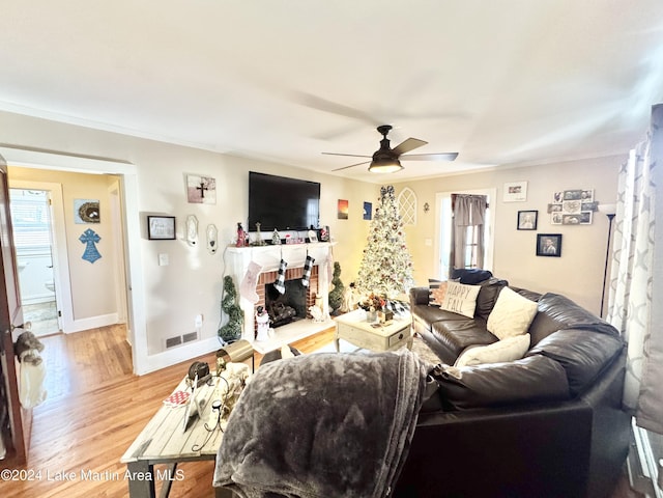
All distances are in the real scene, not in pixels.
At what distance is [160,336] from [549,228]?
4.98 meters

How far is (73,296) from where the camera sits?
3812mm

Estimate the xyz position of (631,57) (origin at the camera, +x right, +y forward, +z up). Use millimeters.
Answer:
(1561, 1401, 995)

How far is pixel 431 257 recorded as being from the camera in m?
4.84

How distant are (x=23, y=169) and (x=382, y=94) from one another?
4.63m

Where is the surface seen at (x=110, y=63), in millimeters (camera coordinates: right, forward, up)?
(-1211, 1475, 1013)

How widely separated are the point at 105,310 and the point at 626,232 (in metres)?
6.01

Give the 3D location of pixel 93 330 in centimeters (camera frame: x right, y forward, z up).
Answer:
(-343, 388, -117)

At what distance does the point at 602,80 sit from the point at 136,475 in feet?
10.6

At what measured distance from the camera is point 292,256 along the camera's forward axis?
3779 mm

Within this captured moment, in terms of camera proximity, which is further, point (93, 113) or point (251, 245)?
point (251, 245)

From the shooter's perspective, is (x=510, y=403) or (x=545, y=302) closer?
(x=510, y=403)

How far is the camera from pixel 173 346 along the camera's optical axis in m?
2.98

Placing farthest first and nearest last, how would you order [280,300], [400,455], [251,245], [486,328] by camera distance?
[280,300]
[251,245]
[486,328]
[400,455]

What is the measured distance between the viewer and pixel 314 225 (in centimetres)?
418

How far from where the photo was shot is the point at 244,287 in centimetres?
324

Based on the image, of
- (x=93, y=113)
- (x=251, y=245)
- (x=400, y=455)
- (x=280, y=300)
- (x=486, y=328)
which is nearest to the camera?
(x=400, y=455)

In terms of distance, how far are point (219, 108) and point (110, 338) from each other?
3.47 meters

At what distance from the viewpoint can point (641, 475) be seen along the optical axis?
1595mm

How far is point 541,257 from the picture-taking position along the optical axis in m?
3.70

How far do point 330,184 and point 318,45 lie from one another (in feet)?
10.5

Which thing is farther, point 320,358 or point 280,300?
point 280,300

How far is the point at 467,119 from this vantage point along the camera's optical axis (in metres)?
2.23
